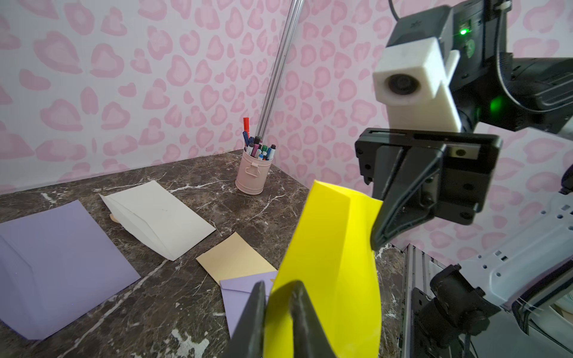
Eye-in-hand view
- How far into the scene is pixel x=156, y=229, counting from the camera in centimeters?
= 41.0
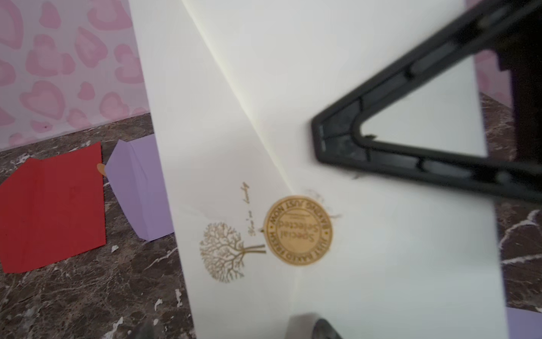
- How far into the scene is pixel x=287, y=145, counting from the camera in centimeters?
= 9.7
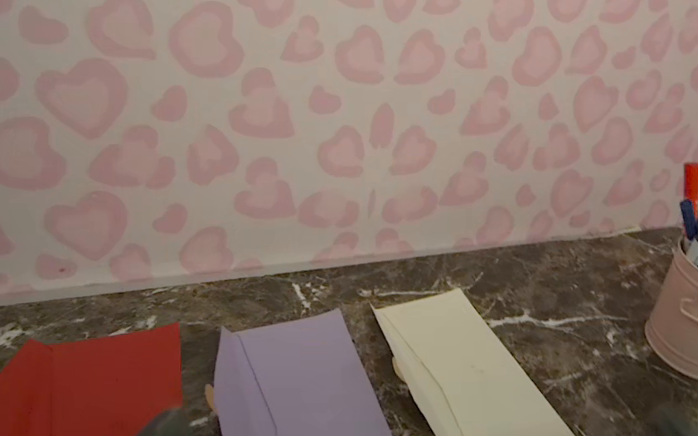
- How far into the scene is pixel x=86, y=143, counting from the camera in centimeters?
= 56.9
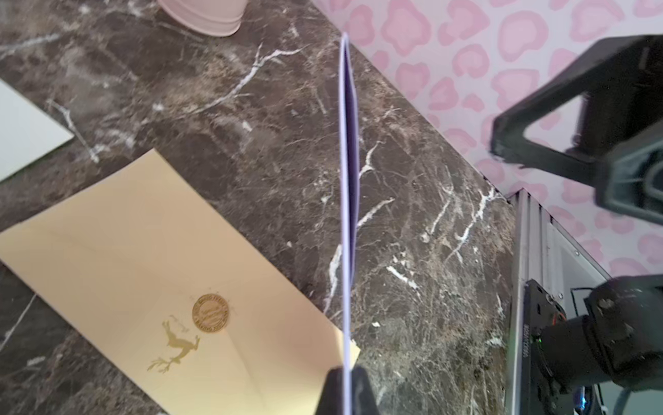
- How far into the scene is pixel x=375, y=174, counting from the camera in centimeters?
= 41.0
